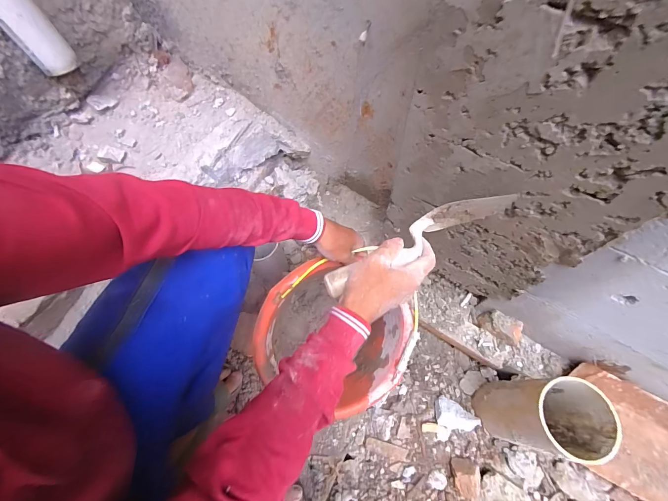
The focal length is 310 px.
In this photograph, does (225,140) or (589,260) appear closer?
(589,260)

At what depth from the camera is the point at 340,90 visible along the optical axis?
2.003ft

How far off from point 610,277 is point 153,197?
61.4cm

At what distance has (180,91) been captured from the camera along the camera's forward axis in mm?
805

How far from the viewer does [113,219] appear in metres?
0.30

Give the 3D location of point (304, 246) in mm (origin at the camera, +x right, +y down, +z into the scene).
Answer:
(-84, -12, 862)

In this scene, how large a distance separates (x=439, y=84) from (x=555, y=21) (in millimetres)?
117

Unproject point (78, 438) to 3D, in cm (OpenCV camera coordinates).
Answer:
(-21.3, 15.7, 25.7)

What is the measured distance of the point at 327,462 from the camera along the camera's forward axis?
647 mm

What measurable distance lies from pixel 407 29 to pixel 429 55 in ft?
0.51

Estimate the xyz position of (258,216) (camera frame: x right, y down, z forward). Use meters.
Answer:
(-0.100, -0.045, 0.410)

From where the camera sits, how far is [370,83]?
1.823 ft

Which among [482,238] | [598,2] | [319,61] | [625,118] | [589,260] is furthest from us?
[319,61]

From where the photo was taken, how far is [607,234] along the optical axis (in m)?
0.39

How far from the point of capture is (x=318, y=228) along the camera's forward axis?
473 mm

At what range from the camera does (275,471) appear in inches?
11.44

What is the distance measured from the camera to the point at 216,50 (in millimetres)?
731

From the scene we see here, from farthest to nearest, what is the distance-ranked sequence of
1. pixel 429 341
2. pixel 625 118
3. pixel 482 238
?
pixel 429 341 > pixel 482 238 > pixel 625 118

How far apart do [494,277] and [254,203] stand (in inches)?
18.76

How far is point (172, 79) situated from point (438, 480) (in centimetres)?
114.4

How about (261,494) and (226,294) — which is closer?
(261,494)

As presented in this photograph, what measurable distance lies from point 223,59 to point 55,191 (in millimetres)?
635

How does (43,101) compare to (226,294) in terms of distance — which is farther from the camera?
(43,101)
